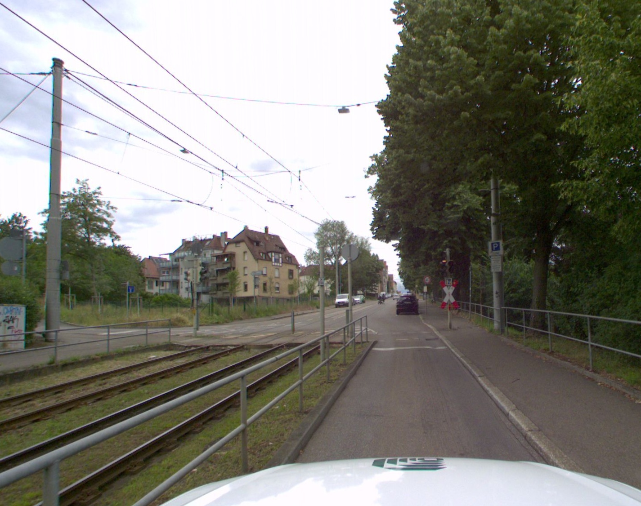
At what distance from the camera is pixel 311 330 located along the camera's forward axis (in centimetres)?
2198

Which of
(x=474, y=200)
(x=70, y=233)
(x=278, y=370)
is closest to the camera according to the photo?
(x=278, y=370)

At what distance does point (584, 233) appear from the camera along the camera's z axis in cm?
1389

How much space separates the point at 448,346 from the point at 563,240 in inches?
204

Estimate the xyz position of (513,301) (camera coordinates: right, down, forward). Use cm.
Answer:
(945, 230, 1983)

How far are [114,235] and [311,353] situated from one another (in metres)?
52.3

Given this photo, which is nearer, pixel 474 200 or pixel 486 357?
pixel 486 357

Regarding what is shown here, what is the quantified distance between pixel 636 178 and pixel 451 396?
4341 millimetres

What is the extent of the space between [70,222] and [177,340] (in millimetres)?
46256

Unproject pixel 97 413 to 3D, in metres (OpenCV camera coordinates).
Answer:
(-3.95, 2.93, 8.68)

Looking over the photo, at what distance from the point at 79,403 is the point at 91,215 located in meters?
55.6

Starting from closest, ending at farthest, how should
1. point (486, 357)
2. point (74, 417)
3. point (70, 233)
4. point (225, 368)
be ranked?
point (74, 417) < point (486, 357) < point (225, 368) < point (70, 233)

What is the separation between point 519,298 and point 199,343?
14806mm

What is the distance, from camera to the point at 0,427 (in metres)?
7.76

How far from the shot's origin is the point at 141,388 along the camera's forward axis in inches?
420

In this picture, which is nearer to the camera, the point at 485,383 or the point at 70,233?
the point at 485,383

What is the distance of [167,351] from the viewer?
1781 cm

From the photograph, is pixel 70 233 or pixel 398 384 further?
pixel 70 233

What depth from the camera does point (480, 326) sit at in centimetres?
1849

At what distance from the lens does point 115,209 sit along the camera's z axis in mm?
61417

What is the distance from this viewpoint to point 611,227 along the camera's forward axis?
7.02 meters

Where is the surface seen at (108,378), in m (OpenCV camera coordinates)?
(-5.30, 3.26, 12.32)

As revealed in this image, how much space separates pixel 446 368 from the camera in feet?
28.7
